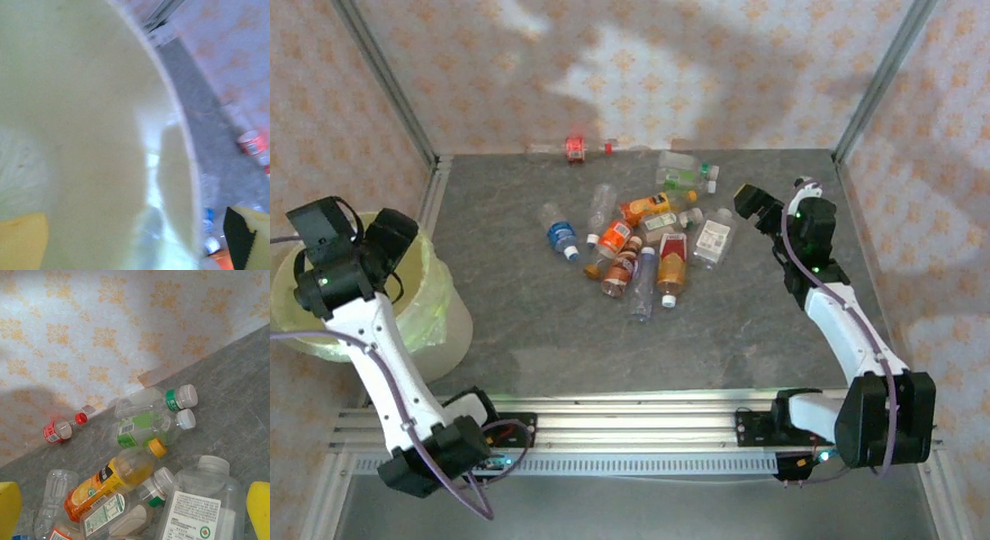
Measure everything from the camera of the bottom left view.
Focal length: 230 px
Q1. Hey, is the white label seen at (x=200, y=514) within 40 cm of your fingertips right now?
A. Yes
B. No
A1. A

